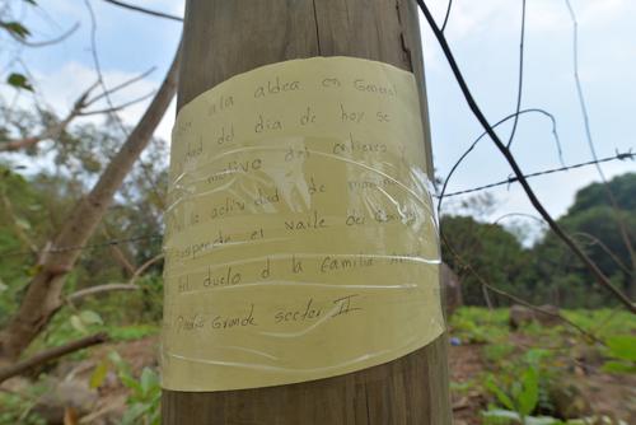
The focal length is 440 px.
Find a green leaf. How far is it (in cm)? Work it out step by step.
Location: (529, 392)
Endpoints: (525, 415), (532, 368)
Apparent size = √((532 − 525)² + (415 − 368)²) = 48 px
Real size ≈ 11.8 cm
Distance = focal length × real size / apparent size = 440 × 11.8 / 48 = 108.2 cm
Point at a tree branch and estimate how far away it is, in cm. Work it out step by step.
Location: (99, 290)
Endpoints: (66, 297), (136, 285)
Apparent size = √((136 − 66)² + (297 − 285)²) = 71 px
Real size ≈ 18.6 cm
Distance = focal length × real size / apparent size = 440 × 18.6 / 71 = 115.3 cm
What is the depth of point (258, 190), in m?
0.423
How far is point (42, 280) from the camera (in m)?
1.073
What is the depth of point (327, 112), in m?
0.432
